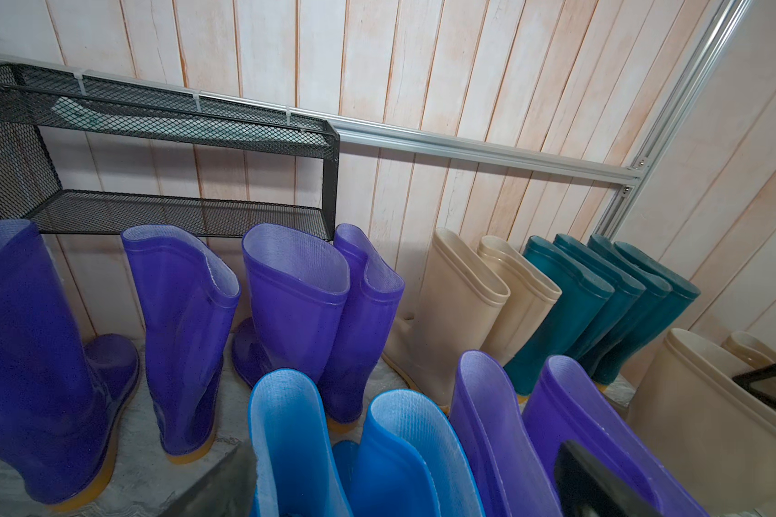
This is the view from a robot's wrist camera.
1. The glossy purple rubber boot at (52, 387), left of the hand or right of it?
Left.
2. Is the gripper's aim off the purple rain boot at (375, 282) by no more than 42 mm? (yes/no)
No
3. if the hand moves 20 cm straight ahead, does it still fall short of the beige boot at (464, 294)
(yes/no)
Yes
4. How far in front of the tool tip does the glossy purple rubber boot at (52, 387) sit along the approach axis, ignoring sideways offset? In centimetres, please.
15.7 cm along the approach axis.
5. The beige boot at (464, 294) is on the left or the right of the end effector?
Right, as far as I can tell.
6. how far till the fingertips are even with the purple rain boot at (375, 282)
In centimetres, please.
23.4 cm ahead.
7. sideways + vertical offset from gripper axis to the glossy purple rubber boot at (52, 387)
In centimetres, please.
Move the gripper 33.9 cm left and 13.0 cm down.
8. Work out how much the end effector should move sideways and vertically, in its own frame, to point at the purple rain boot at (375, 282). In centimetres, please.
The alignment correction needed for the purple rain boot at (375, 282) in the gripper frame is 3.3 cm left and 6.4 cm down.
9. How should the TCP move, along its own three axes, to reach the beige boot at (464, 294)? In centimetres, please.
In the end effector's own frame, reaching the beige boot at (464, 294) takes a move of 7.7 cm right, 11.0 cm down and 29.2 cm forward.
